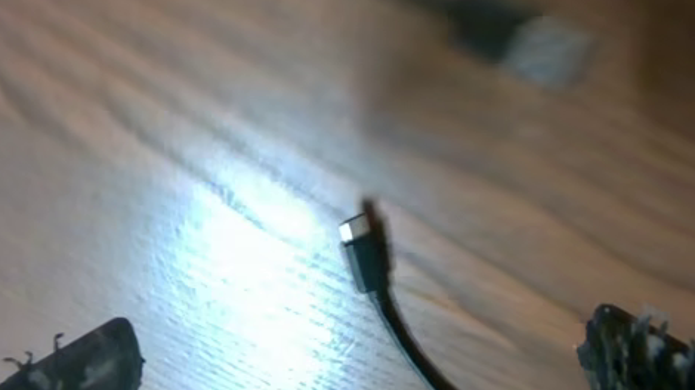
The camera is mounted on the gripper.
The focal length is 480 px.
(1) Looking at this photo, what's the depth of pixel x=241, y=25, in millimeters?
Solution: 153
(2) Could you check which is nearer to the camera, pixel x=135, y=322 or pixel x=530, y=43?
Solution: pixel x=530, y=43
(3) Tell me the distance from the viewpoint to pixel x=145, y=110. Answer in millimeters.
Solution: 168
